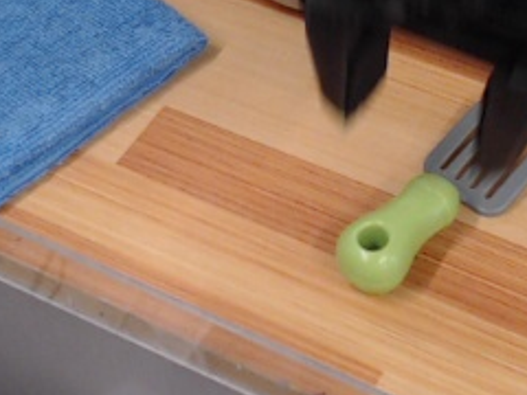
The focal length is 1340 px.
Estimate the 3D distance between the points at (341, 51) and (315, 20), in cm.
1.2
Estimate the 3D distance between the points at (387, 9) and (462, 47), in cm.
2.4
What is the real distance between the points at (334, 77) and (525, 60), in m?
0.061
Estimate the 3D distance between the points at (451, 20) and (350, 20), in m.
0.028
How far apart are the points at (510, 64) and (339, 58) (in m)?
0.051
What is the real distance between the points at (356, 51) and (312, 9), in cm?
2.3
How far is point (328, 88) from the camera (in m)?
0.401
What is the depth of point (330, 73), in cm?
39.5
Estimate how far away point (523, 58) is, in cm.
36.5
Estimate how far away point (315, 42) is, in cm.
38.8
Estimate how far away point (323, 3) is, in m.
0.375
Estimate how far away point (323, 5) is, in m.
0.375
